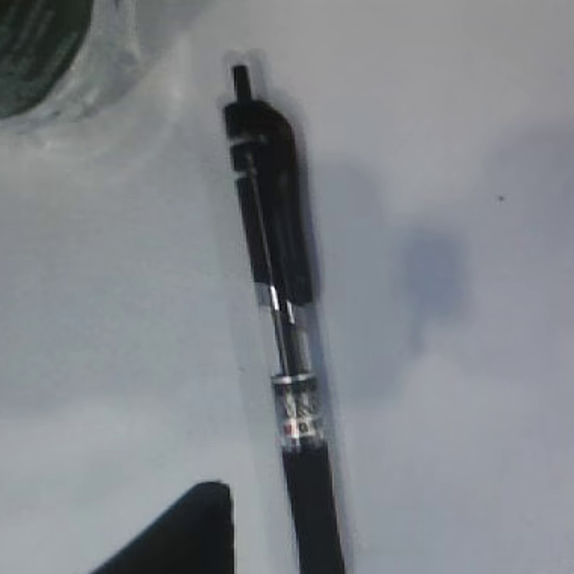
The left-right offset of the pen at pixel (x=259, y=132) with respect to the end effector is 35 millimetres to the left.
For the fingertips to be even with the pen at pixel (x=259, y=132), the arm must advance 80 millimetres.
